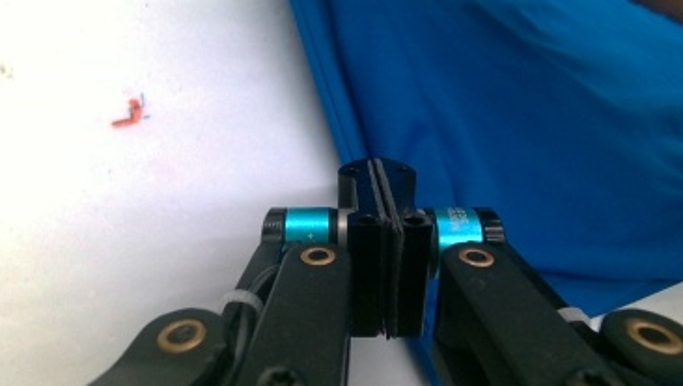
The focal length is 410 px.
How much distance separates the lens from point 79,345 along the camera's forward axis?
8.9 cm

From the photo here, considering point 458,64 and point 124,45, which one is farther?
point 458,64

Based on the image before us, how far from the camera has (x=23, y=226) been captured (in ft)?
0.321

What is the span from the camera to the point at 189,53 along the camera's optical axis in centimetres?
13.8

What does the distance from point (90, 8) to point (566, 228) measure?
0.188 meters

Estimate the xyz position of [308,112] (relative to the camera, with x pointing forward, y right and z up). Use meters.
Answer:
(0.138, -0.011, 0.027)

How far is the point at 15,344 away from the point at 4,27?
0.328 feet

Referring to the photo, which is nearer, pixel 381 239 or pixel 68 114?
pixel 381 239

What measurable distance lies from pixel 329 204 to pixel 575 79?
0.142 meters

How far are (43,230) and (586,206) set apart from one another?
182 mm

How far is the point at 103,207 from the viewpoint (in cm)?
10.5

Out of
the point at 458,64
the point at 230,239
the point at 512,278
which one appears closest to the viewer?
the point at 512,278

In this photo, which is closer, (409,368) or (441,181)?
(409,368)

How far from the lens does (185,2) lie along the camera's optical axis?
0.150 m

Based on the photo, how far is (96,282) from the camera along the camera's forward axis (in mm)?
96

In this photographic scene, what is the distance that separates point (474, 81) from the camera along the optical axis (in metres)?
0.173

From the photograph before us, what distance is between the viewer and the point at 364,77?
150 millimetres

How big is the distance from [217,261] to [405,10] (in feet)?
0.436

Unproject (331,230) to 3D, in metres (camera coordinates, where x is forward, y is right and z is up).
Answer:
(0.088, -0.002, -0.008)

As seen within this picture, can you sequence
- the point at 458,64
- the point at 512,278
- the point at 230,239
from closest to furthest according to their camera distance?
the point at 512,278 → the point at 230,239 → the point at 458,64

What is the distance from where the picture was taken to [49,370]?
85 millimetres

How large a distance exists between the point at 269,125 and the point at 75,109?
0.185ft

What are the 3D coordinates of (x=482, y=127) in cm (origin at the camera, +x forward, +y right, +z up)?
(16.5, 5.7, 2.7)
